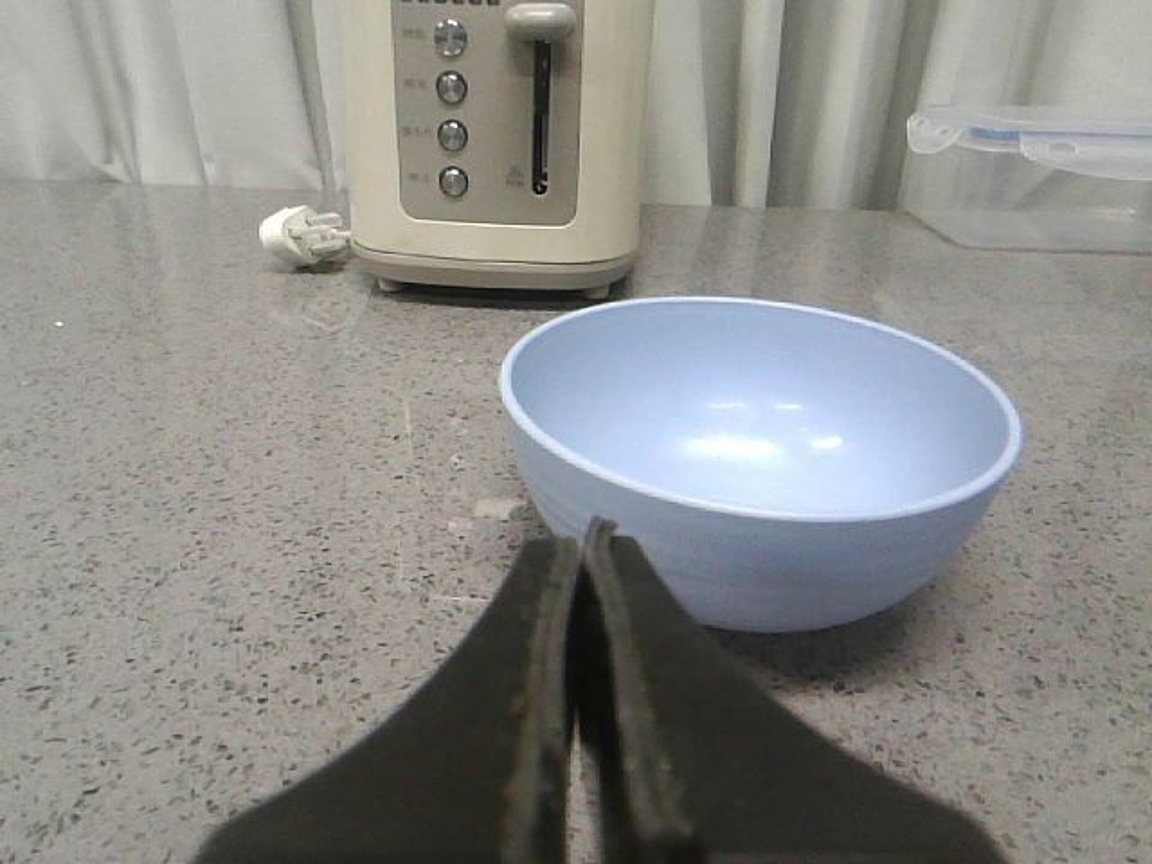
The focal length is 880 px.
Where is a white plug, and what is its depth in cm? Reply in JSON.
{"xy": [301, 234], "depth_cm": 47.4}
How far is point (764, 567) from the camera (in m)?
0.187
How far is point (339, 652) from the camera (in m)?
0.218
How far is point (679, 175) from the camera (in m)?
0.672
